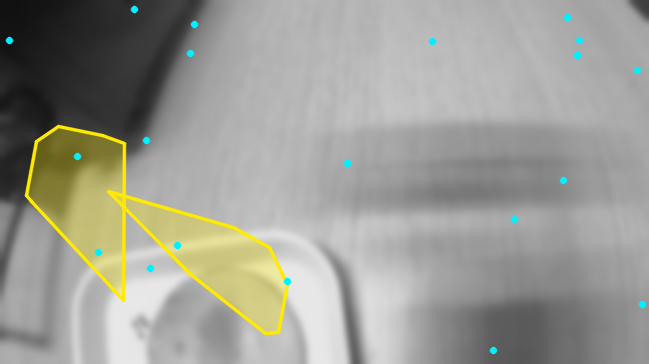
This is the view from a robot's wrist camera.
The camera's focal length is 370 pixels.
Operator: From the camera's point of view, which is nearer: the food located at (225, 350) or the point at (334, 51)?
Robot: the food located at (225, 350)
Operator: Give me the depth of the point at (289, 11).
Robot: 262 mm
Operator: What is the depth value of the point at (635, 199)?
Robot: 135 mm
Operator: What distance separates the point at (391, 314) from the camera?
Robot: 136 mm
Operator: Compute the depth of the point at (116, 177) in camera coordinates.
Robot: 214 mm
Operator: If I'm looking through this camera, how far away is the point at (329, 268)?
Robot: 137 mm
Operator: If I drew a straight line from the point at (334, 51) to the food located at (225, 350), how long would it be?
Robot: 201 mm
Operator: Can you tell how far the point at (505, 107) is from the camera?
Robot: 175 mm
